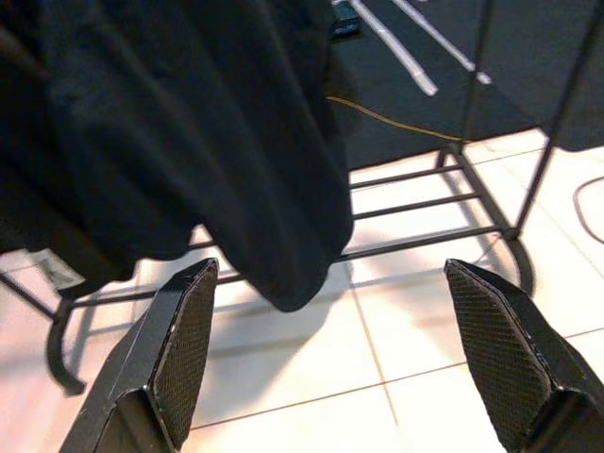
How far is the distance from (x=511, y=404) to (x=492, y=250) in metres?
0.910

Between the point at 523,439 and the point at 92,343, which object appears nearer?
the point at 523,439

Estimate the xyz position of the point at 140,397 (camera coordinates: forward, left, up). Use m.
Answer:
(0.066, 0.028, -0.030)

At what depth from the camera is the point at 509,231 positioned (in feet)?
2.542

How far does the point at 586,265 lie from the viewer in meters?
0.850

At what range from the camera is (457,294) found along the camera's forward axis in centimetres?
10.8

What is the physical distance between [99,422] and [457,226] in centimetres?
99.7

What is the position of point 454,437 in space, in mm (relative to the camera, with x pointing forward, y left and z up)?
(652, -258, -367)

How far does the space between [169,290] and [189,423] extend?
0.030 meters

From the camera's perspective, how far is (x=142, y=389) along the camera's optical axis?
0.066 meters

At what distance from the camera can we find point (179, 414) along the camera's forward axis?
77mm

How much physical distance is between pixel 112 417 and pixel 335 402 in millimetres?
730

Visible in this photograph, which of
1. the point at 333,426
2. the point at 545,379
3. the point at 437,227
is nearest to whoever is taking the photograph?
the point at 545,379

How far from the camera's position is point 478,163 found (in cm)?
113.3

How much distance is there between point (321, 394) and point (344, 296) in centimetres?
21.7

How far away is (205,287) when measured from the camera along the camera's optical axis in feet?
0.312

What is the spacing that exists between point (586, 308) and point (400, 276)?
370 millimetres

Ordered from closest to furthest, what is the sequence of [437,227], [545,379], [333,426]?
1. [545,379]
2. [333,426]
3. [437,227]

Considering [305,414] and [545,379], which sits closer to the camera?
[545,379]

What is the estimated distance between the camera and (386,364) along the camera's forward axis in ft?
2.466

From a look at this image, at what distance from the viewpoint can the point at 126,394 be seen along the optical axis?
6.5 centimetres

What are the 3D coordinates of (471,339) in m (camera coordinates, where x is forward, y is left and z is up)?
(0.098, -0.043, -0.030)

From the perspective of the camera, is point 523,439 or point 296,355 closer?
point 523,439
